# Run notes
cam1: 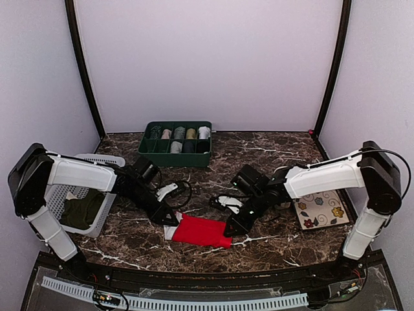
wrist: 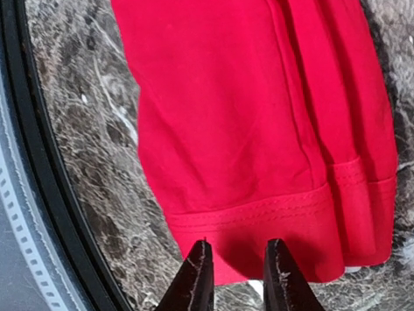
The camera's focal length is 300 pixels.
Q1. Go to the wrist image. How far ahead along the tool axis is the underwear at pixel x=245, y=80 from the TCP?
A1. For the fingertips to be even with the underwear at pixel x=245, y=80, the arm must advance 1 inch.

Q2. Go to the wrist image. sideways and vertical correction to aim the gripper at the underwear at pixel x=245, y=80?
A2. Lining the jaws up with the underwear at pixel x=245, y=80 requires a translation of 0 inches right and 2 inches up.

